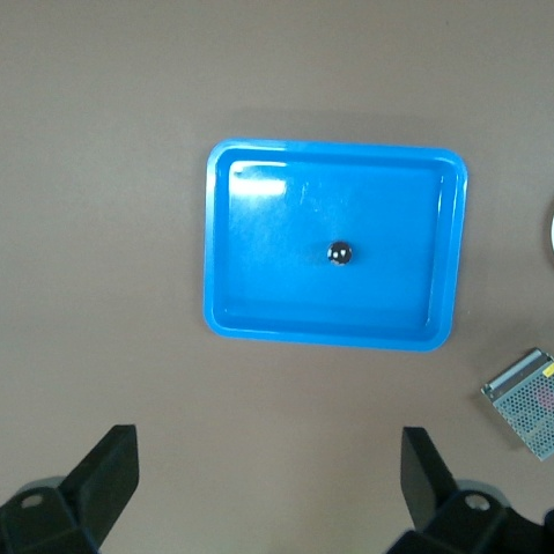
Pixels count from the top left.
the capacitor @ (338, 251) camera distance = 57.1 cm
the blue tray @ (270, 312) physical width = 33.6 cm
